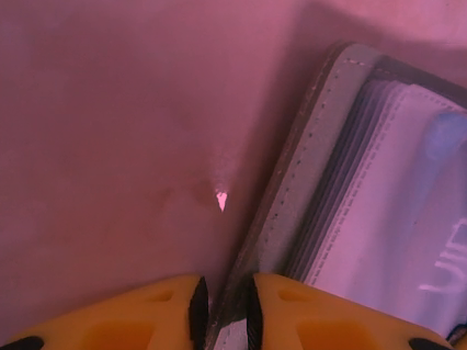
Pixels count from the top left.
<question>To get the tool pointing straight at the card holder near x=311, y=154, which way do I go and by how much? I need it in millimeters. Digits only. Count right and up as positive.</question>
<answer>(+17, +29)</answer>
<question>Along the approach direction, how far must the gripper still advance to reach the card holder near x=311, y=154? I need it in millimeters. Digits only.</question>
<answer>9</answer>
